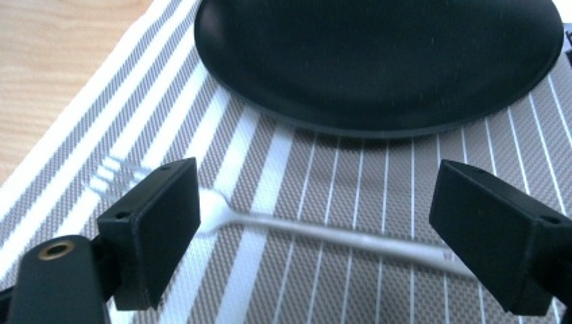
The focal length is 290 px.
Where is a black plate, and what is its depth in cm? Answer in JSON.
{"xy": [377, 61], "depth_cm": 18.1}
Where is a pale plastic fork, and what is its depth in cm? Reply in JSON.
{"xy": [317, 234], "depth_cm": 12.7}
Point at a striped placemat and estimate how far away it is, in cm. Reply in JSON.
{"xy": [377, 168], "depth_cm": 14.5}
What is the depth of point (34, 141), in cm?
17.4
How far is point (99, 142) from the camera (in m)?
0.169
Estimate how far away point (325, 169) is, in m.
0.147
